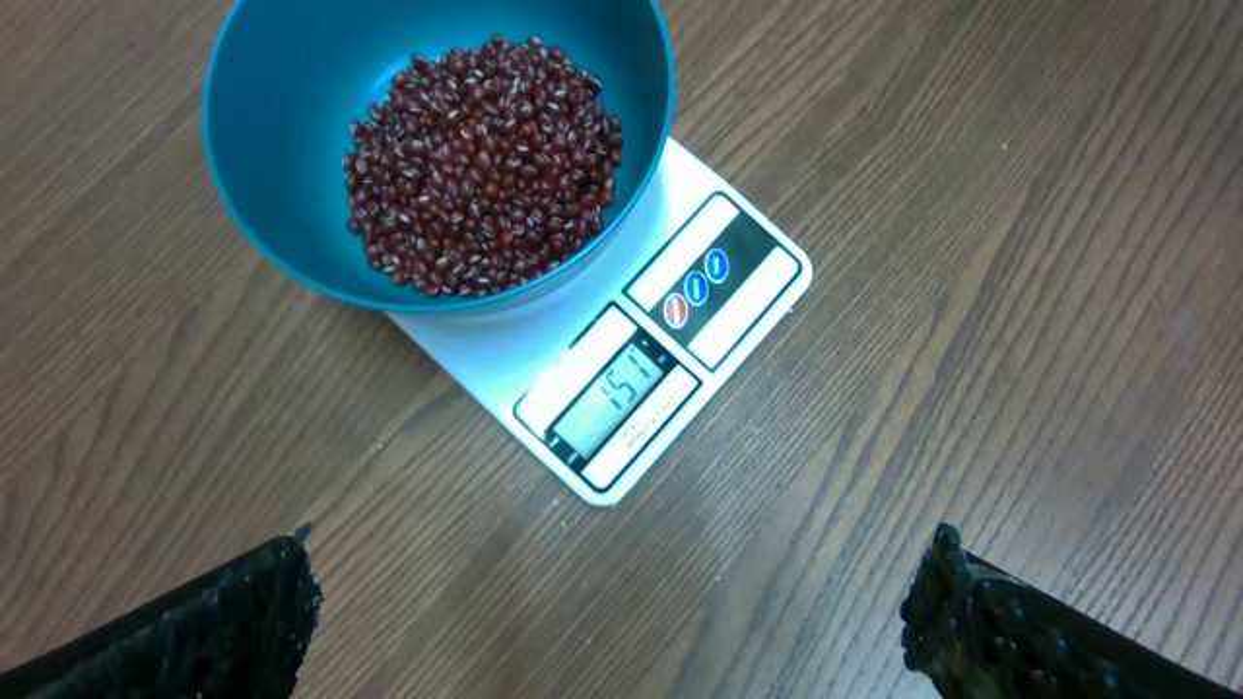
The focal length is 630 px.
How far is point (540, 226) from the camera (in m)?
0.259
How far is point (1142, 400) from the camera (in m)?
0.293
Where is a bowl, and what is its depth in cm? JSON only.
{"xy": [274, 98], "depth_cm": 24.7}
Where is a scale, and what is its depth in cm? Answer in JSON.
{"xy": [748, 274], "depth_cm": 29.1}
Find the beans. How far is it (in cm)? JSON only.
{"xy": [488, 164], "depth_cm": 25.6}
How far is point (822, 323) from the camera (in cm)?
30.4
